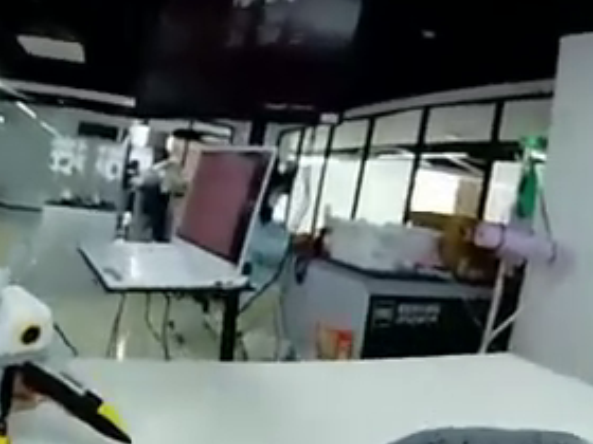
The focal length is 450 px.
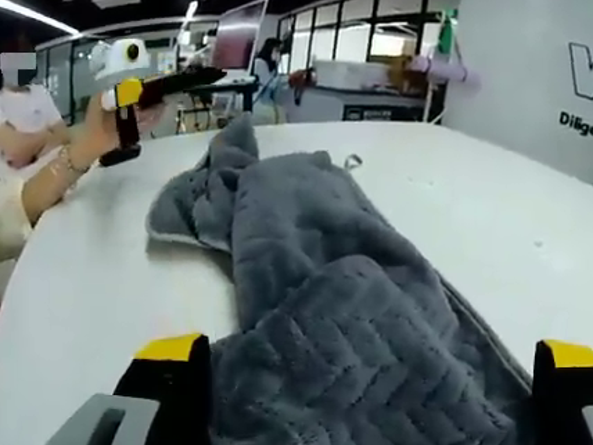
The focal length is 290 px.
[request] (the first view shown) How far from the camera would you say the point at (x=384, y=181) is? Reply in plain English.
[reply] Around 5.12 m.
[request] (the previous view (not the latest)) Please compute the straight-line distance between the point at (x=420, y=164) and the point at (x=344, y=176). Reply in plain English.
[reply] Somewhere around 1.39 m.
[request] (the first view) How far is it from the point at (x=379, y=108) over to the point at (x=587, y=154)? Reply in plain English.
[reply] I get 3.33 m.
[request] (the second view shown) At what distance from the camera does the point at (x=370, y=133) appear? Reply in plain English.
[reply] It's roughly 0.76 m from the lens.
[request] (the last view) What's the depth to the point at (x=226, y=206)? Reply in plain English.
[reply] About 0.27 m.
